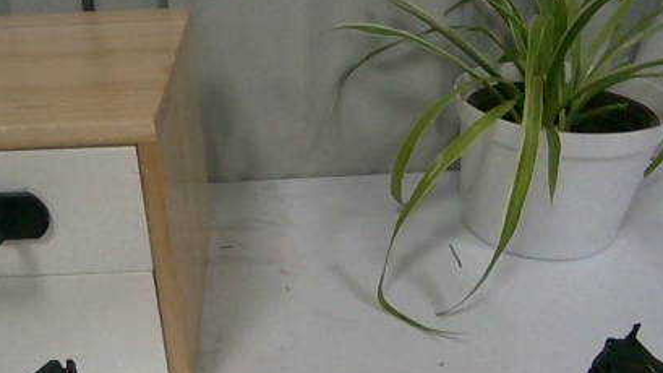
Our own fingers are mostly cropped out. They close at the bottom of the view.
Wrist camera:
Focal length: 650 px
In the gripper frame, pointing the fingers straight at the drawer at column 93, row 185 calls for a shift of 95 mm to the left and 88 mm down.
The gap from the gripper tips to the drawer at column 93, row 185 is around 265 mm.
